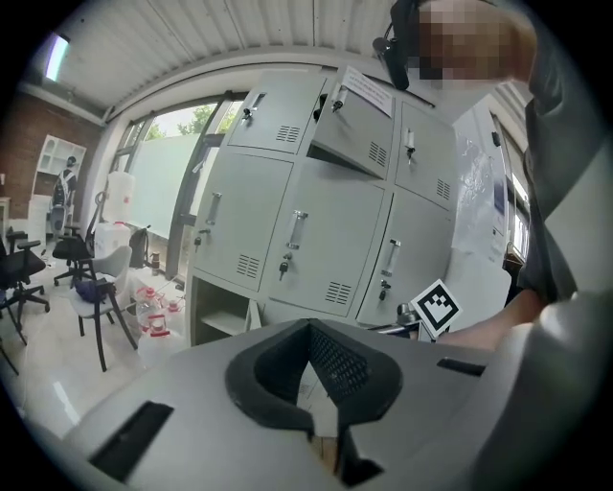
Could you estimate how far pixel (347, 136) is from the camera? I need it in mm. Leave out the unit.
351

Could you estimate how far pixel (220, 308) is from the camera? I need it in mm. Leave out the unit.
630

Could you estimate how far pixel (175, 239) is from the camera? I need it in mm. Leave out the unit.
1199

